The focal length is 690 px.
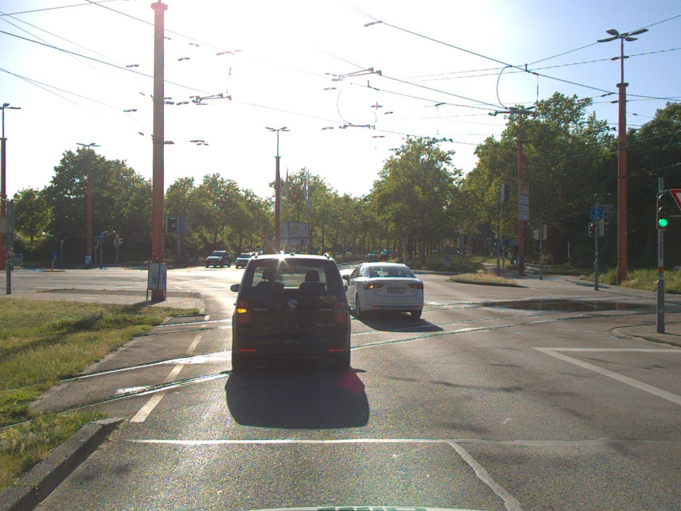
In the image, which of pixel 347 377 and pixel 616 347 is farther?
pixel 616 347

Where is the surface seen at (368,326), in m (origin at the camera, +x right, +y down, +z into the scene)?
(0.69, 1.68, 17.07)

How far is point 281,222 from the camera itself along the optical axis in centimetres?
7945

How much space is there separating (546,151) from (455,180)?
11.9m

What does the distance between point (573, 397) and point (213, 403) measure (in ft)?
13.7

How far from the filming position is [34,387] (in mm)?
8184

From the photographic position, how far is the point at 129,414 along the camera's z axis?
22.6 feet

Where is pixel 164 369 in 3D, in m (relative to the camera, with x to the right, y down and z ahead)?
(-2.52, 1.56, 9.85)

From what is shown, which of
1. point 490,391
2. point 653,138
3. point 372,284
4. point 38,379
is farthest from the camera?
point 653,138

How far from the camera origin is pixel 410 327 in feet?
55.4

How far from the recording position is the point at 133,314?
62.8 feet

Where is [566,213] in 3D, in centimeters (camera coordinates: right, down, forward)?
(2584, -452, 7879)

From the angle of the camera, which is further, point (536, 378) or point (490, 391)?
point (536, 378)

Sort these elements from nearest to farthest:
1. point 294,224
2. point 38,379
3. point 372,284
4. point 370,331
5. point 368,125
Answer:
point 38,379 < point 370,331 < point 372,284 < point 368,125 < point 294,224

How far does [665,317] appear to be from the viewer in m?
20.1

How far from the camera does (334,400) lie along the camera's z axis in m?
7.79

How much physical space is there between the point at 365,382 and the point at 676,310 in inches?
665

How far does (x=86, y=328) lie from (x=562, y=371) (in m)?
10.1

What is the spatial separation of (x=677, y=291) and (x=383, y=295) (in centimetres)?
1831

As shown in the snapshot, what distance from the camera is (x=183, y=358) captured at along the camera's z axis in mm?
11132

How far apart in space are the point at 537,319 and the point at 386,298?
4740 millimetres

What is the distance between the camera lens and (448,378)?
940 cm

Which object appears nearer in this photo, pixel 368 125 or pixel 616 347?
pixel 616 347
